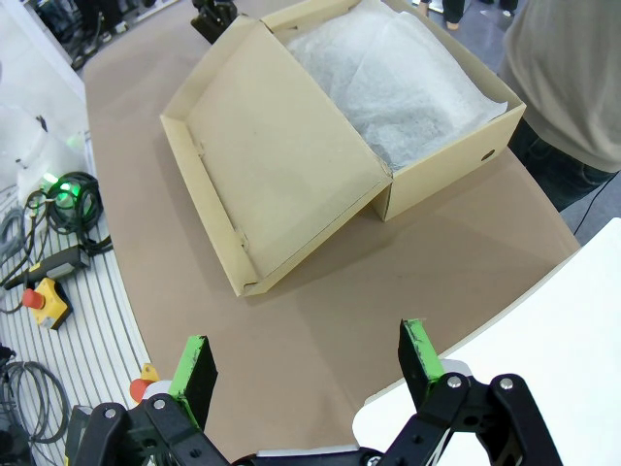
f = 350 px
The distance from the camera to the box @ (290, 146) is 40.9 cm.
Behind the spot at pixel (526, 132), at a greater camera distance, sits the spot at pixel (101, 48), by 154.6 cm.
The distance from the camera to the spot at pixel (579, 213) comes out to 131.9 cm.
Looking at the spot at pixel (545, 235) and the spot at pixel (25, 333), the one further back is the spot at pixel (25, 333).
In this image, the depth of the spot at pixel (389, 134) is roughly 40.7 cm.
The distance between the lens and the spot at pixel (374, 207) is 44.5 cm.
